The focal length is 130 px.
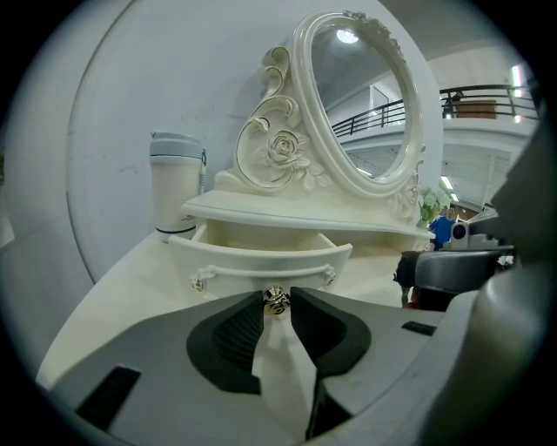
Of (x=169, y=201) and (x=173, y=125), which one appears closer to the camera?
(x=169, y=201)

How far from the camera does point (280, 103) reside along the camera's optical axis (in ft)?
0.652

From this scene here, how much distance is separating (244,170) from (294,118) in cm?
14.5

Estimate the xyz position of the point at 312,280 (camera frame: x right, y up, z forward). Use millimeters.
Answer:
(32, -55, 116)

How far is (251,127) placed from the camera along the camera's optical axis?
0.679 ft

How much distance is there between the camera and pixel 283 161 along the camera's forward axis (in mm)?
231

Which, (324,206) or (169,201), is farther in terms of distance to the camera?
(324,206)

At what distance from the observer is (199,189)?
0.729ft

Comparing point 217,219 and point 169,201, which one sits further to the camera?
point 169,201

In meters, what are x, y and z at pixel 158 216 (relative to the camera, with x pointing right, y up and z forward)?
(-0.198, 0.010, 0.173)

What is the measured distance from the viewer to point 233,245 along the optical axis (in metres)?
0.203

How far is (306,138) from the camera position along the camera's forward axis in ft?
0.787

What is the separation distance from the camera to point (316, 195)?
29.1 centimetres

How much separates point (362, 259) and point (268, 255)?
0.276 m

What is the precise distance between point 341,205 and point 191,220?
1.100 ft

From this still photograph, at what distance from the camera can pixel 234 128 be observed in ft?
0.810

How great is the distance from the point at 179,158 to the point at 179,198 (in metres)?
0.061
